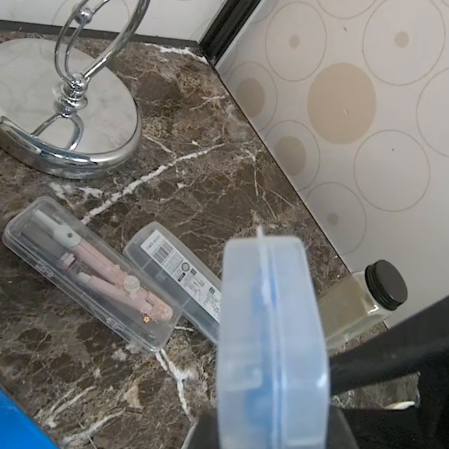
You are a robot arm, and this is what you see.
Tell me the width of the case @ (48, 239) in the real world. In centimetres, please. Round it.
4 centimetres
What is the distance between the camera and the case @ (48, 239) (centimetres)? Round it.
32 centimetres
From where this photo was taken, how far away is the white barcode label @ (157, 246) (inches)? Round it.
14 inches
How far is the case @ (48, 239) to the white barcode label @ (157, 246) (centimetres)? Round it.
8 centimetres
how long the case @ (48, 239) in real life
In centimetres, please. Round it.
14 centimetres
